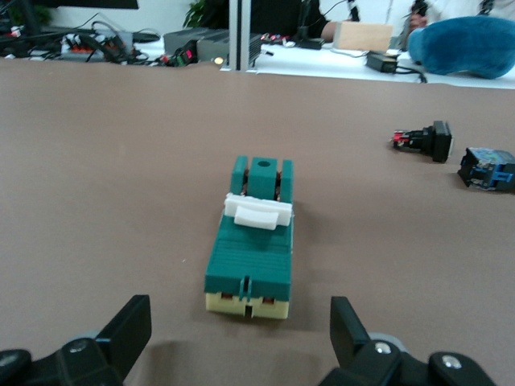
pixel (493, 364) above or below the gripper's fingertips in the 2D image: below
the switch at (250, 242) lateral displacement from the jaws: 0.5 cm right
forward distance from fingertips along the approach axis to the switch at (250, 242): 0.8 cm
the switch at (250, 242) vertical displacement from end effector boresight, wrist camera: 3.7 cm up
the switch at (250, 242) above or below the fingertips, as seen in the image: above
